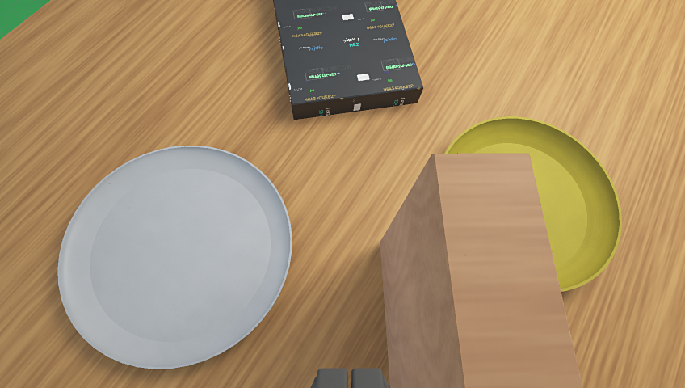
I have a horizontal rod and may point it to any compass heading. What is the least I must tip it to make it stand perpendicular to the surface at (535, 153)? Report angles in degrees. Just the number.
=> 89
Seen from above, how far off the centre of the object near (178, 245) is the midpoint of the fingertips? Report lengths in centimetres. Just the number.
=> 14.1
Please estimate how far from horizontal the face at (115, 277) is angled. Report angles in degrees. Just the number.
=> 0
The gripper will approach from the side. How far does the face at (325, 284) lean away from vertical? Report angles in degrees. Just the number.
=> 90
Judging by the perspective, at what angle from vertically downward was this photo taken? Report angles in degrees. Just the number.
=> 21
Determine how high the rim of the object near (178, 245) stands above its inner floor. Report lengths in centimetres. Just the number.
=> 0.9
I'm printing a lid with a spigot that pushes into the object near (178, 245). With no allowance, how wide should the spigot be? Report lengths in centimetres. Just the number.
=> 16.9
